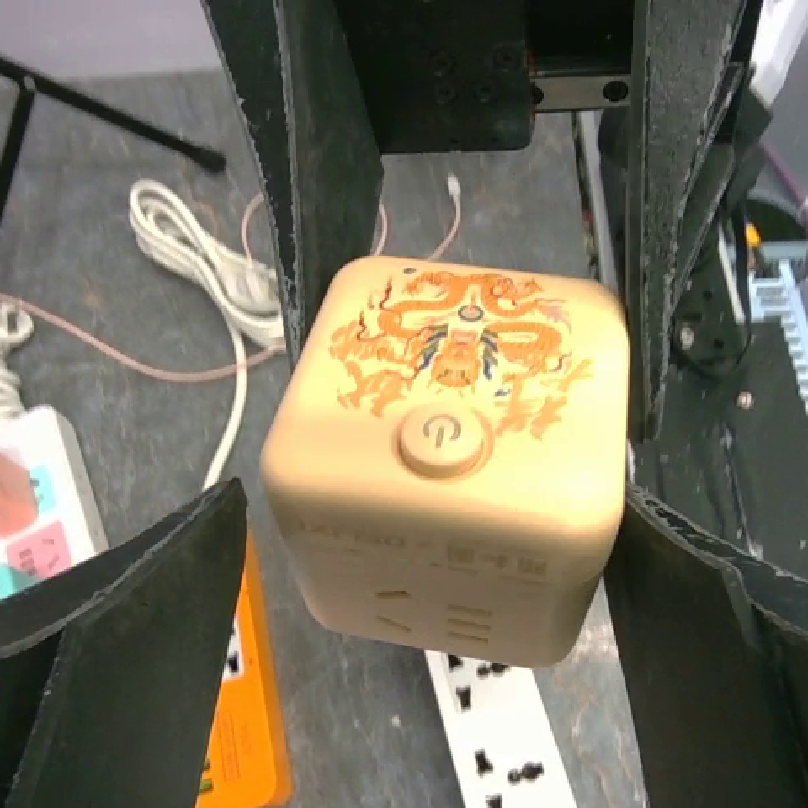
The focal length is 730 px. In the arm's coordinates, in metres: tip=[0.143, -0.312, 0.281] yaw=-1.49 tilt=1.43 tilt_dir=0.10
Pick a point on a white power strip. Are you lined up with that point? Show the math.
White power strip: at (507, 761)
Where the gripper would land if lowered vertically: (422, 496)
Offset right in the picture ≈ 0.004 m
Offset up in the picture ≈ -0.027 m
Picture right, in the arm's axes = (cos(yaw), sin(yaw)) = (cos(-1.49), sin(-1.49)) = (0.081, -0.997)
Picture up, in the arm's axes = (-sin(yaw), cos(yaw)) = (0.997, 0.081)
Move = offset right · picture right + offset up · picture up = 0.004 · (0.081, -0.997) + (-0.027) · (0.997, 0.081) = (-0.027, -0.006) m
Target = tip + move = (0.143, -0.312) + (-0.027, -0.006) = (0.116, -0.318) m
Distance to move = √((-0.027)² + (-0.006)²) = 0.028 m
Lined up (within 0.02 m)? 0.028 ≥ 0.02, so no
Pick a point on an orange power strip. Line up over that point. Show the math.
Orange power strip: at (244, 766)
Where the gripper would land if lowered vertically: (422, 496)
Offset right in the picture ≈ -0.121 m
Offset up in the picture ≈ -0.027 m
Picture right, in the arm's axes = (cos(yaw), sin(yaw)) = (cos(-1.49), sin(-1.49)) = (0.081, -0.997)
Picture up, in the arm's axes = (-sin(yaw), cos(yaw)) = (0.997, 0.081)
Move = offset right · picture right + offset up · picture up = -0.121 · (0.081, -0.997) + (-0.027) · (0.997, 0.081) = (-0.037, 0.118) m
Target = tip + move = (0.143, -0.312) + (-0.037, 0.118) = (0.106, -0.194) m
Distance to move = √((-0.037)² + 0.118²) = 0.124 m
Lined up already (within 0.02 m)? 0.124 ≥ 0.02, so no
